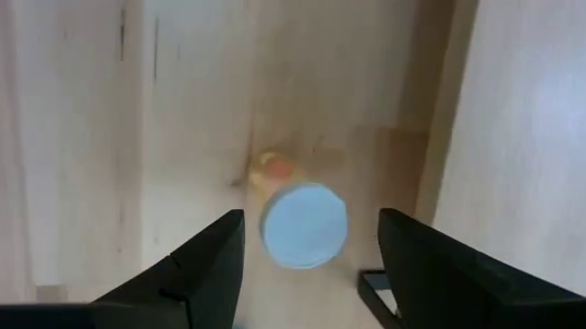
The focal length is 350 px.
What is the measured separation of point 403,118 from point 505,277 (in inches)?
4.27

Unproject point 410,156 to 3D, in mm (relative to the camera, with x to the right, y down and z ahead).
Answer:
(56, -4, 172)

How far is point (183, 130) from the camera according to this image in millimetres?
146

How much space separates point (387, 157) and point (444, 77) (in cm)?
4.9

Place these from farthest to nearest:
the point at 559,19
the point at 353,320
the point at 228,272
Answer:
the point at 353,320 → the point at 559,19 → the point at 228,272

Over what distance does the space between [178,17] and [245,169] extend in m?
0.066

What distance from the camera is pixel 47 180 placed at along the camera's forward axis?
0.139m

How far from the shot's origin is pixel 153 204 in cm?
15.1

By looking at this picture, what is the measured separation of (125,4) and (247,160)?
0.076m

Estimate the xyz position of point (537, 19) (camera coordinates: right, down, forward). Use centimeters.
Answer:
(8.3, -5.0, 12.2)

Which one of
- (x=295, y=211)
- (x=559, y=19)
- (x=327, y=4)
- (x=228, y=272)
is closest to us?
(x=228, y=272)

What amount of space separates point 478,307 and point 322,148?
0.104 metres

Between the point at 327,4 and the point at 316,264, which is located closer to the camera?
the point at 316,264

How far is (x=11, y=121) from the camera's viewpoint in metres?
0.131

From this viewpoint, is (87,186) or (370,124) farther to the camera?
(370,124)

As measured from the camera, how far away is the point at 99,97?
0.136m

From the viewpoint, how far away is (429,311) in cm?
8.2

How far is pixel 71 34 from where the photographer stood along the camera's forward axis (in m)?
0.129

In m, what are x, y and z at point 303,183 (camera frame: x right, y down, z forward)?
(0.003, 0.005, 0.101)

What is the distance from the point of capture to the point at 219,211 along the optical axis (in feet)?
0.519

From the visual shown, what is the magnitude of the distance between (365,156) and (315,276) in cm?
6.4

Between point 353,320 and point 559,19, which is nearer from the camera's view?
point 559,19

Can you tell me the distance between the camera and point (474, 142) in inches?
5.05
